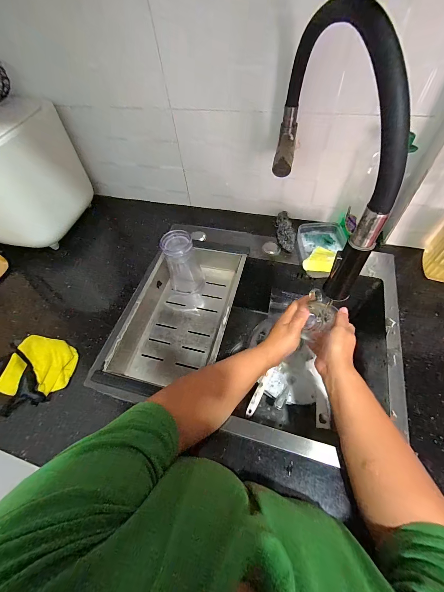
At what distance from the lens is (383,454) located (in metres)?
0.303

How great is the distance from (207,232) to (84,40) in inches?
16.89

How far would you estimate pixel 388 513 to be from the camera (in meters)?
0.284

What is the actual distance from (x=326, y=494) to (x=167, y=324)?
390 mm

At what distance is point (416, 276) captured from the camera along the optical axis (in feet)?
1.712

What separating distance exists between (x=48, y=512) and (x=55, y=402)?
0.312m

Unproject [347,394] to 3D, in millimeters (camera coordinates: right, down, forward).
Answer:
(174, 136, 355)

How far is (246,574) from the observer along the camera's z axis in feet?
0.613

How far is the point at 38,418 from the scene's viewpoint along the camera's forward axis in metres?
0.431

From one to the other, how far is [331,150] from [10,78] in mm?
694

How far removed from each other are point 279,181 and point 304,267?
0.220 metres

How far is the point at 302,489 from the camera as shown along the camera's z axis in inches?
13.85

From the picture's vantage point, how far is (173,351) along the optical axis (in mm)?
517

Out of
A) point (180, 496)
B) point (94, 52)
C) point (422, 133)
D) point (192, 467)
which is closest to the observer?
point (180, 496)

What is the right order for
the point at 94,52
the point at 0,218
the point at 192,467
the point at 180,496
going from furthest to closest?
1. the point at 0,218
2. the point at 94,52
3. the point at 192,467
4. the point at 180,496

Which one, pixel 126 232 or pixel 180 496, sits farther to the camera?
pixel 126 232

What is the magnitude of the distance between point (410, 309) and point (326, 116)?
384 mm

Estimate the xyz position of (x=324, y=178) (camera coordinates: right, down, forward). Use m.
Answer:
(0.222, -0.254, 0.554)

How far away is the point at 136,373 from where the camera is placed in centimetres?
49.7

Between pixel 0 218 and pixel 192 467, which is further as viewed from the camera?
pixel 0 218

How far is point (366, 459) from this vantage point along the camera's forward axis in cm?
31.0

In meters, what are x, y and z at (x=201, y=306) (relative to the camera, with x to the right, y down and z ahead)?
(-0.047, 0.023, 0.585)

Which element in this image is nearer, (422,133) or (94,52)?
(422,133)
